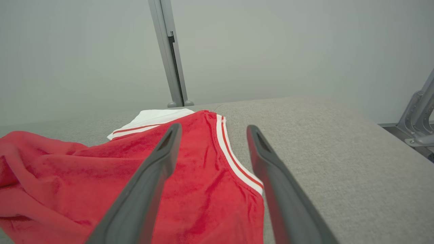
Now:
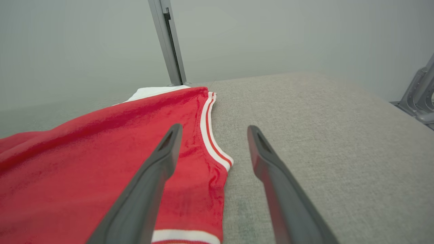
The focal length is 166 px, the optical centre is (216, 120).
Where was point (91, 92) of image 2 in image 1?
[93, 108]
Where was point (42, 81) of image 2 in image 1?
[45, 96]
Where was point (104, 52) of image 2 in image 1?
[108, 70]
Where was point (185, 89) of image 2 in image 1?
[189, 112]
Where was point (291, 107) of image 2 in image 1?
[291, 136]
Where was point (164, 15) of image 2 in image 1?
[168, 37]
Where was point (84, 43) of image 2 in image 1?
[90, 61]
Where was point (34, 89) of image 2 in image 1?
[36, 104]
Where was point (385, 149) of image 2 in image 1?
[383, 183]
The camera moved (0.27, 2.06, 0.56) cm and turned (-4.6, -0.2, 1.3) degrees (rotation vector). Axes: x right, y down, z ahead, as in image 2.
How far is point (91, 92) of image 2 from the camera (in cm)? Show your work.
In image 1: (93, 108)
Lens distortion: small
With the camera's turn undone = (93, 108) rotated by (4.6, 0.2, -1.3) degrees = (92, 97)
Shift in y = 97 - 92 = 5 px, too small to triangulate
Depth by eye ≈ 66.8 cm
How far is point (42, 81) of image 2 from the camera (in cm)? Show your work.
In image 1: (45, 96)
Lens distortion: too large to triangulate
Depth by eye ≈ 63.3 cm
